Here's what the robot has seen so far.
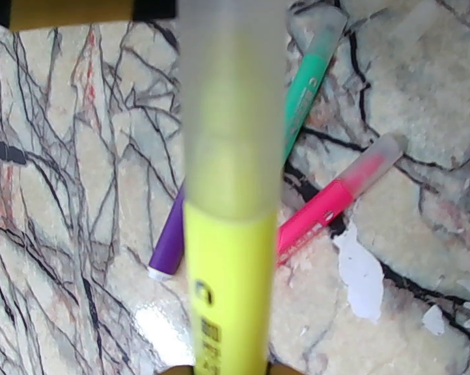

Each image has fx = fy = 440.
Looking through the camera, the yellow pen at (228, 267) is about 0.065 m away.
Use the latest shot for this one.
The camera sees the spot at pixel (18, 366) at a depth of 0.269 m.
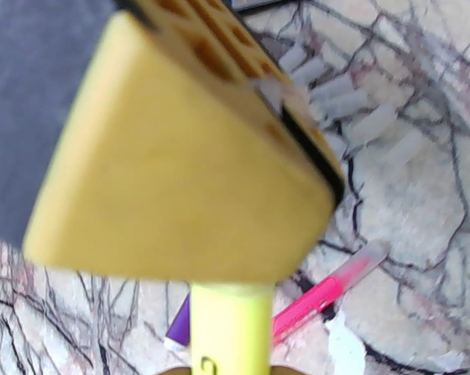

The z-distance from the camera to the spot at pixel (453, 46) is 0.345 m.
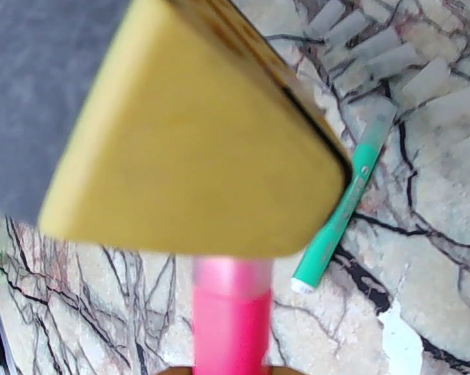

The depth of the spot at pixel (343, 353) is 0.226 m.
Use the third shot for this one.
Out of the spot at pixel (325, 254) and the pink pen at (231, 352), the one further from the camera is the spot at pixel (325, 254).
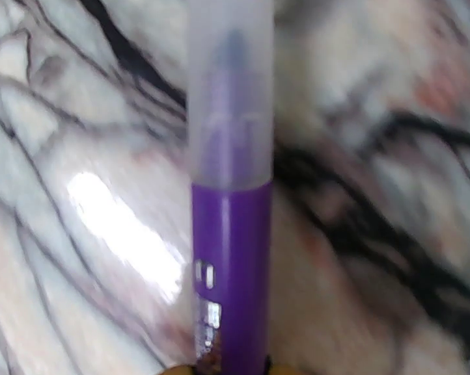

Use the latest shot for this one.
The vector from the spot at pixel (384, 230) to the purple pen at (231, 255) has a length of 0.036 m.
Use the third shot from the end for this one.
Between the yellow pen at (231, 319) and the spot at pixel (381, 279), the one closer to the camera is the yellow pen at (231, 319).
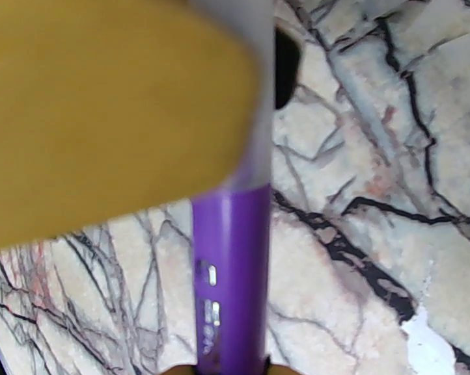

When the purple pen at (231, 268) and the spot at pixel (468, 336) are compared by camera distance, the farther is the spot at pixel (468, 336).
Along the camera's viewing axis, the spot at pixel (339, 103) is 0.223 m out.
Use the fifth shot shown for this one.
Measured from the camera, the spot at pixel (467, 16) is 0.196 m away.
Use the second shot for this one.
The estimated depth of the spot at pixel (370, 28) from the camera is 0.384 m.
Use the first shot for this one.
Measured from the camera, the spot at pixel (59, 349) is 0.261 m away.
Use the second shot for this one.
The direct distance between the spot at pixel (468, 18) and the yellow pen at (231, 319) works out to 0.408 m.
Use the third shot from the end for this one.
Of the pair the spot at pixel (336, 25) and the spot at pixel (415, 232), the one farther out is the spot at pixel (336, 25).
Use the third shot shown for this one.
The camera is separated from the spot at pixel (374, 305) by 0.231 m.
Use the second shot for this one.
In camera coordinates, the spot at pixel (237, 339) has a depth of 0.073 m.
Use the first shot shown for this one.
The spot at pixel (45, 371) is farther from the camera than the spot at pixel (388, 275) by 0.052 m.
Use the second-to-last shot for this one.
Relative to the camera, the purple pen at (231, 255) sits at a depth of 0.075 m.
